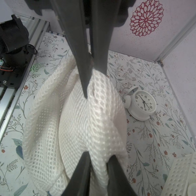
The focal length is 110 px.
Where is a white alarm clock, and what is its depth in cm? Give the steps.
Pixel: (144, 103)
Edges: (131, 115), (151, 94)
Apparent size = √((151 - 131)² + (115 - 94)²) = 29 px
True size ≈ 12.3 cm
Distance = focal length × true size / apparent size = 110 × 12.3 / 29 = 46.7 cm
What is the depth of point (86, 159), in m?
0.08
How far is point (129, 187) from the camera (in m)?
0.06
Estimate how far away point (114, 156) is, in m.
0.08
